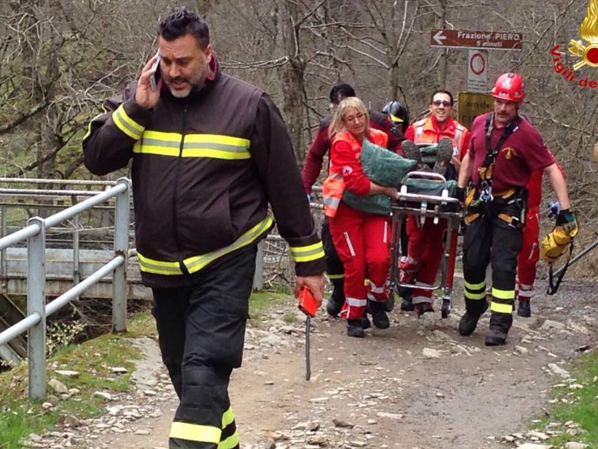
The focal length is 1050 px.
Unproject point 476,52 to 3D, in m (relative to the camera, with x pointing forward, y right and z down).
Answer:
(11.07, 1.87, -1.81)

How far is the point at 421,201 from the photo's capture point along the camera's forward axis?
28.4 feet

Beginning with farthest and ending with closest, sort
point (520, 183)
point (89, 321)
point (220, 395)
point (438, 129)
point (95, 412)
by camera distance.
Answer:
1. point (89, 321)
2. point (438, 129)
3. point (520, 183)
4. point (95, 412)
5. point (220, 395)

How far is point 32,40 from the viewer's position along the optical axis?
16.9 meters

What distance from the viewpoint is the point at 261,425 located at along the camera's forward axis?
627 centimetres

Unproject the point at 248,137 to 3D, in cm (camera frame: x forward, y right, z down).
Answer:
(423, -20, -35)

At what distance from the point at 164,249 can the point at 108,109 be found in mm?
765

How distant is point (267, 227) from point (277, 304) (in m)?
5.32

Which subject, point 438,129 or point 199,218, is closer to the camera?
point 199,218

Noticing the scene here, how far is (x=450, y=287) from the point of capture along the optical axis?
9133 mm

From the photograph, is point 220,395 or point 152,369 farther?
point 152,369

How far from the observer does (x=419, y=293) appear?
9.40m

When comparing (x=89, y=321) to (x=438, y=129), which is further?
(x=89, y=321)

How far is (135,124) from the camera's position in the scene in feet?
13.6

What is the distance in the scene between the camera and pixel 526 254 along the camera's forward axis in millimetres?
9497

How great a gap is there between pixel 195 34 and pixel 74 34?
13430 millimetres

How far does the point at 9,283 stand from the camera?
1533cm

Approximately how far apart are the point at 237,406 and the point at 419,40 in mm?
14455

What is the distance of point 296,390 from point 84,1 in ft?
36.4

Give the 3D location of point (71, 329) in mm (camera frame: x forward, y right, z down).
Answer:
(12956, -2800, 1291)

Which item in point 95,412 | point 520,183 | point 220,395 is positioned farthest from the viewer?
point 520,183

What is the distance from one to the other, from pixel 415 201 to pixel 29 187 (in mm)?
12134

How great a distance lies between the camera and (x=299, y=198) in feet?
14.5
